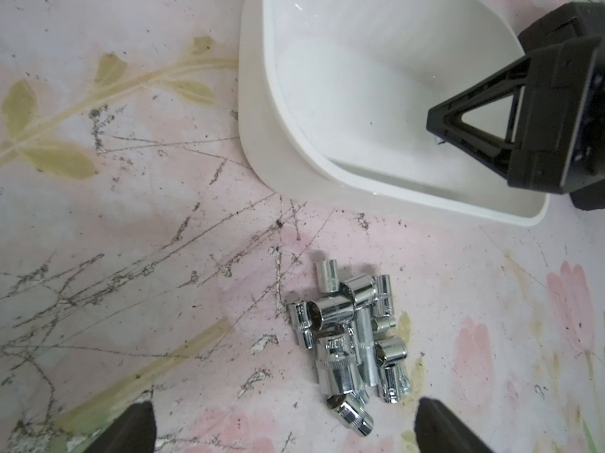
farther from camera: the spot at [329, 129] or the spot at [288, 374]?
The spot at [329, 129].
Pick the nearer of the spot at [13, 120] and the spot at [129, 93].
The spot at [13, 120].
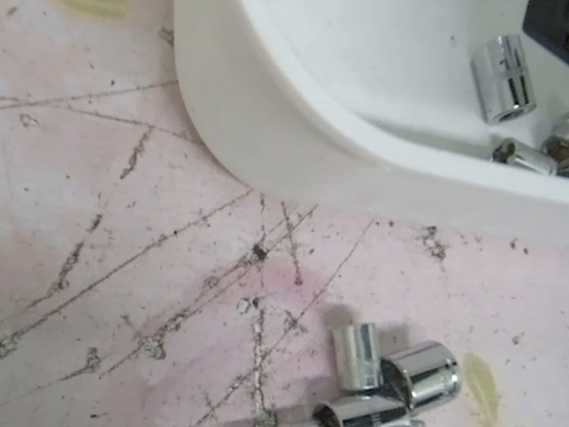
farther from camera: the spot at [503, 349] or the spot at [237, 292]?
The spot at [503, 349].
Pick the nearer of the spot at [461, 54] and the spot at [251, 44].
The spot at [251, 44].
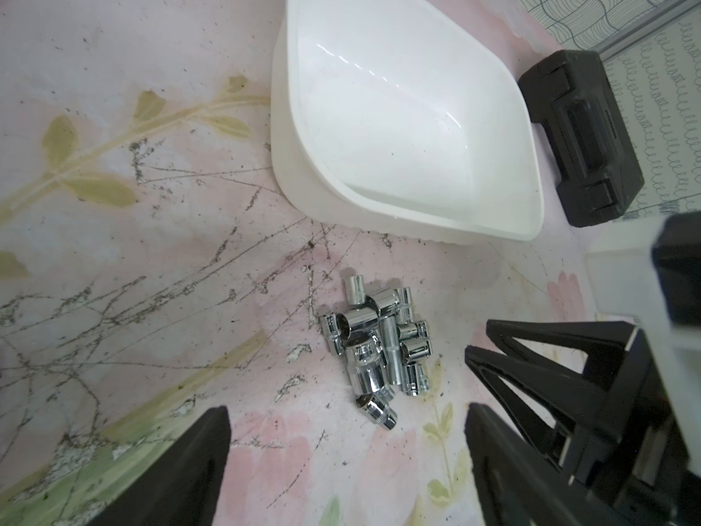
farther from camera: the spot at [537, 271] or the spot at [246, 95]?
The spot at [537, 271].
Pick the nearer of the spot at [350, 372] and the spot at [570, 136].
The spot at [350, 372].
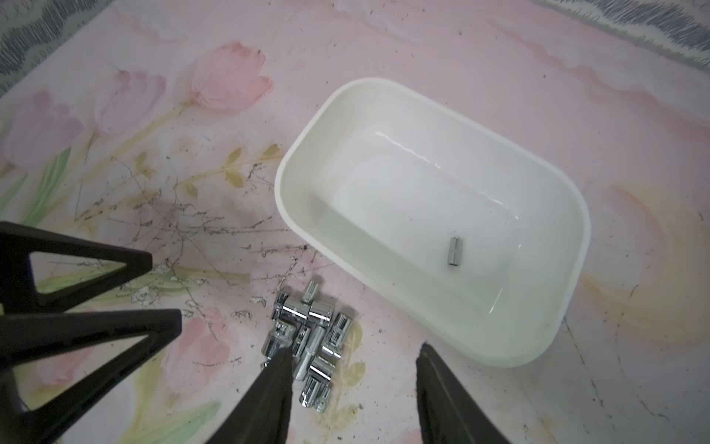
farther from camera: the spot at [402, 191] or the spot at [631, 23]?
The spot at [631, 23].
